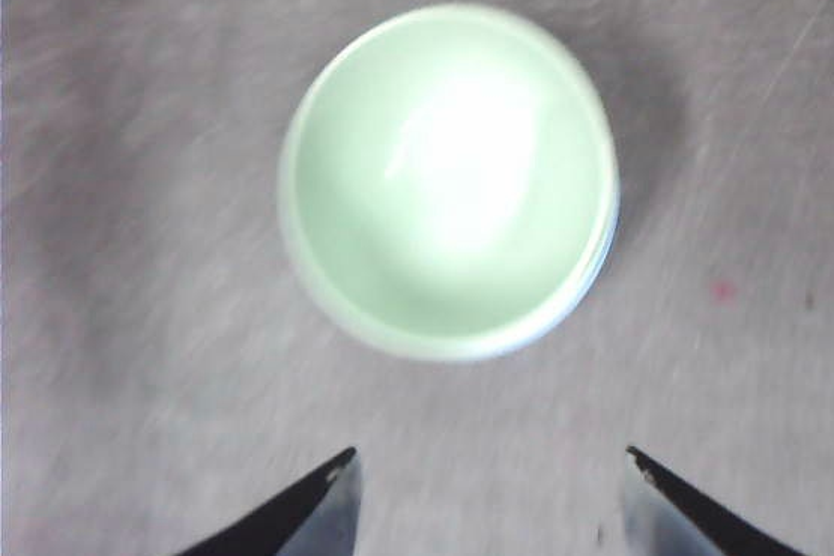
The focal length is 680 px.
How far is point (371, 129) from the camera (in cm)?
30.5
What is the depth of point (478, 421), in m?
0.34
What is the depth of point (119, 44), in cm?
40.7
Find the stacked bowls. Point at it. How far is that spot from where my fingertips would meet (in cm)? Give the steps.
Where the fingertips would meet: at (492, 464), depth ≈ 13.4 cm
Stacked bowls: at (453, 181), depth ≈ 33.3 cm
Forward = object depth - fingertip depth = 33.3 - 13.4 = 19.9 cm
Right of the fingertips ≈ -1.9 cm
Down from the fingertips ≈ -10.1 cm
Straight-line distance = √(forward² + right² + down²) = √(19.9² + (-1.9)² + (-10.1)²) = 22.4 cm
